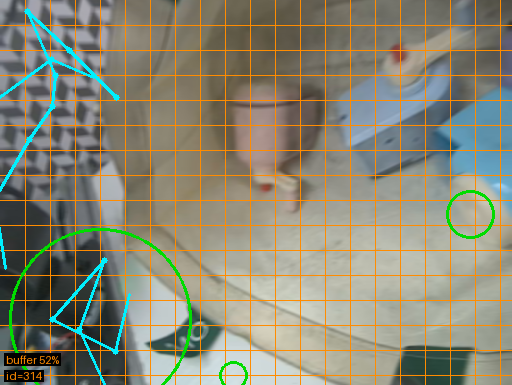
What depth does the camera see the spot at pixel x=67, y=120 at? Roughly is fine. I'd estimate 21 in.
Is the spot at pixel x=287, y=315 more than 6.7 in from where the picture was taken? Yes.
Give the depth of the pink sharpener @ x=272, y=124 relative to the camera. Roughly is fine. Approximately 13 in.
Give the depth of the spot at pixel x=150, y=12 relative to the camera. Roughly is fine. Around 9 in.
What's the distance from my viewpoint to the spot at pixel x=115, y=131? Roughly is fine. Roughly 11 in.
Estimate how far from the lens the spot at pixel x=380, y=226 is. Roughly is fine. I'd say 11 in.
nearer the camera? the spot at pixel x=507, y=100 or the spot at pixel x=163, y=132 The closer one is the spot at pixel x=507, y=100.
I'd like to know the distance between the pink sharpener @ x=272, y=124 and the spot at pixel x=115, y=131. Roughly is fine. I'd say 6 in.
